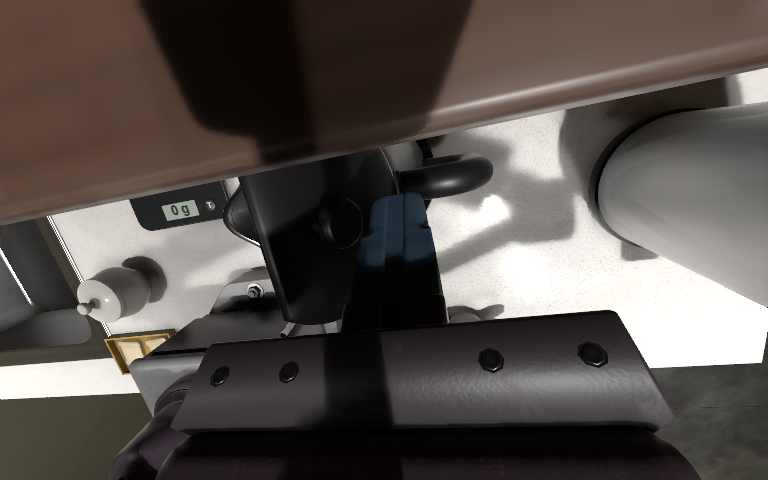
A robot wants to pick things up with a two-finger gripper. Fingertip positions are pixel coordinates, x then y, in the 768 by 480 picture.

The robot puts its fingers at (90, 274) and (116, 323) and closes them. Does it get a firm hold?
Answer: Yes

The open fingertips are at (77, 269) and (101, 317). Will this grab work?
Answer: No

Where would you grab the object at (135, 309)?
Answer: [[86, 275], [121, 322]]

